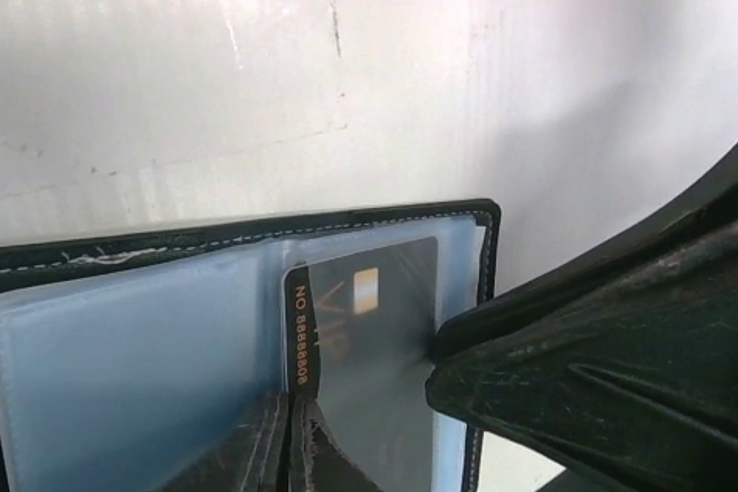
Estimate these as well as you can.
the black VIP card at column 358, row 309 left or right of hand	right
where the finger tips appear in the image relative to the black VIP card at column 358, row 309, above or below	below
